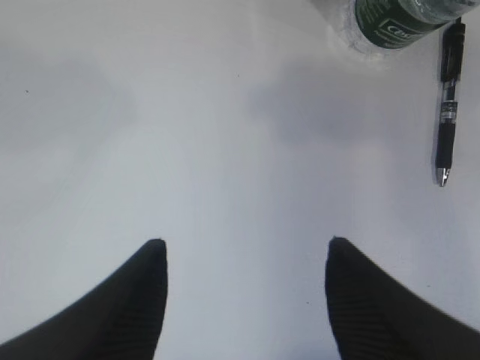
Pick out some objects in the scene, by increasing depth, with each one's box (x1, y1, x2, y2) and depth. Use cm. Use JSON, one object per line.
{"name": "clear plastic bottle", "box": [343, 0, 480, 56], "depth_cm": 27.2}
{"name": "black pen", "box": [436, 18, 466, 187], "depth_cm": 31.4}

